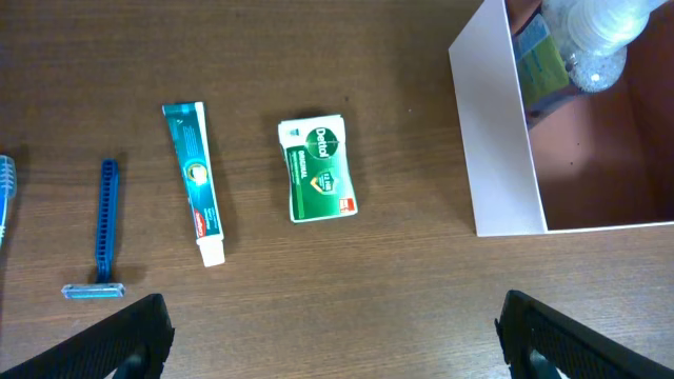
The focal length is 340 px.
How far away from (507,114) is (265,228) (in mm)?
215

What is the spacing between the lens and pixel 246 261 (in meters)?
0.294

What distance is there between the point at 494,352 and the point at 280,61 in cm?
33.1

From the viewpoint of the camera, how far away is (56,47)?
0.309 meters

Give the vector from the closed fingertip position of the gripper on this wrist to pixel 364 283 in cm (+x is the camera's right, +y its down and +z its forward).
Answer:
(2.5, 4.8, 20.4)

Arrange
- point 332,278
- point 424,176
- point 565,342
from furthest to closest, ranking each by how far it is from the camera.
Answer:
point 424,176 → point 332,278 → point 565,342

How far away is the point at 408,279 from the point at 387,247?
3.3 centimetres

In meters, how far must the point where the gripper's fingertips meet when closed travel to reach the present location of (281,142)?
0.210

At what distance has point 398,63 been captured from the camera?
338 millimetres

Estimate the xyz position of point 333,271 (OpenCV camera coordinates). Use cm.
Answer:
(-0.4, 7.1, 29.9)

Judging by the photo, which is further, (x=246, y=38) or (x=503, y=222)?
(x=246, y=38)

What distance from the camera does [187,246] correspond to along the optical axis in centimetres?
29.1

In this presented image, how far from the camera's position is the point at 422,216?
0.314m

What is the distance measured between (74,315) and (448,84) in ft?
1.276

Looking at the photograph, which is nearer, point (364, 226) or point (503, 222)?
point (503, 222)

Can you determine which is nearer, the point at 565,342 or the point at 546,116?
the point at 565,342

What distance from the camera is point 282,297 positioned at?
29.2 centimetres

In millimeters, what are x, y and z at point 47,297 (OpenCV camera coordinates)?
(-235, 87, 275)

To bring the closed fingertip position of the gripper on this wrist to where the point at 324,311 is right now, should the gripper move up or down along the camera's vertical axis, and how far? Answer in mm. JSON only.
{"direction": "down", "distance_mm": 70}

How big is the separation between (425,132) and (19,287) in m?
0.372

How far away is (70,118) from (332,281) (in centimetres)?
27.3

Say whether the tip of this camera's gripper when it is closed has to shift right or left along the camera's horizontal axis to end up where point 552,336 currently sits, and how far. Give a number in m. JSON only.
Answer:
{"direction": "right", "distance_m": 0.047}

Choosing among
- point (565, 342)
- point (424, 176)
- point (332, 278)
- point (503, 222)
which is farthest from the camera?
point (424, 176)

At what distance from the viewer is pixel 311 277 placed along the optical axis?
29.6 cm

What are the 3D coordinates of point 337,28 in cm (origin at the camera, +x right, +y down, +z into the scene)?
(0.0, -16.0, 33.9)

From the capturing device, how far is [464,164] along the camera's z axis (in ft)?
1.071

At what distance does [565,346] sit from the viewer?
6.9 cm
